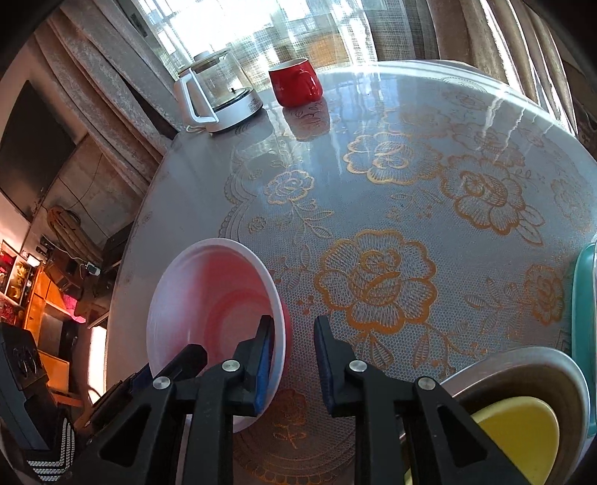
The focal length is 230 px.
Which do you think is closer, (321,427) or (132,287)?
(321,427)

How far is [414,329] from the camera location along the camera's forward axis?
0.135m

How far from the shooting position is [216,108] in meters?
0.351

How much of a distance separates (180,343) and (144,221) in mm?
282

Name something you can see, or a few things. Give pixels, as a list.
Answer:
- yellow plate (522,437)
- steel basin (530,364)

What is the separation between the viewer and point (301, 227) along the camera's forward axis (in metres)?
0.209

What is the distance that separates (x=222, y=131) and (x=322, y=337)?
461 millimetres

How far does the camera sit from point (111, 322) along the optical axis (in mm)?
238

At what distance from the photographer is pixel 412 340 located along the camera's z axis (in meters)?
0.131

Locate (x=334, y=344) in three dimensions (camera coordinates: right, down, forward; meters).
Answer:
(0.018, 0.036, 0.094)

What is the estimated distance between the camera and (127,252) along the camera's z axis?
0.305 metres

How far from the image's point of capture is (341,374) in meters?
0.076

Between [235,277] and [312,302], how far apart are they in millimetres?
60

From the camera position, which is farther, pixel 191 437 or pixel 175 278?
pixel 175 278

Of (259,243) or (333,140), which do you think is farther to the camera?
(333,140)

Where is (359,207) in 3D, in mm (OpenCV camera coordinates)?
(60, -48, 199)

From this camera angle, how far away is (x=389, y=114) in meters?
0.268
